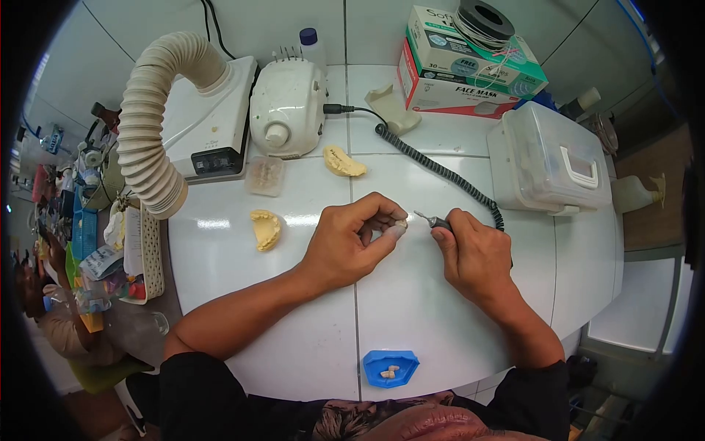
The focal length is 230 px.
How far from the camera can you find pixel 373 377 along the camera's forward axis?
27.7cm

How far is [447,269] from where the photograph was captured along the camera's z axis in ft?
0.866

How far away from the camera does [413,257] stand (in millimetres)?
310

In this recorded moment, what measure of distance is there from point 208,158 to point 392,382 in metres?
0.430

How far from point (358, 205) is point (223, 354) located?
0.904 feet

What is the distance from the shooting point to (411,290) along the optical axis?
0.990 feet

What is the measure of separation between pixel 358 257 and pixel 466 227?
0.136 metres

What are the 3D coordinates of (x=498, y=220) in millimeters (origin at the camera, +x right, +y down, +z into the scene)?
(228, 10, 308)

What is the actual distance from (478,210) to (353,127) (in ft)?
0.774

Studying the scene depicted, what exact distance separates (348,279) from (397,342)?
0.144m

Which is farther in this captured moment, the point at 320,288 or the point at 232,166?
the point at 232,166

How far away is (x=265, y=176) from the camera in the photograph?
31.1 centimetres

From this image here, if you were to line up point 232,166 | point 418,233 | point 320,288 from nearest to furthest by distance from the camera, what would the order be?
point 320,288 < point 232,166 < point 418,233

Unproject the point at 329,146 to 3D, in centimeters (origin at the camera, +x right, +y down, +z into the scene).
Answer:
(-3.7, -9.7, 31.6)

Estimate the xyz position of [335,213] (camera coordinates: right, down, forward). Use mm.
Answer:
(-21, 0, 236)

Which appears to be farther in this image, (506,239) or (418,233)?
(418,233)

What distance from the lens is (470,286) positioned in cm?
23.8

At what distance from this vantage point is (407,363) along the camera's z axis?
283mm

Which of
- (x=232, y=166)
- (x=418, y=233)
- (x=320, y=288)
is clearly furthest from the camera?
(x=418, y=233)

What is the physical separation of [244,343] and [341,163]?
0.291m

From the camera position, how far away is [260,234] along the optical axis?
300 millimetres

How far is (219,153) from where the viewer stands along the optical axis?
26.0 cm
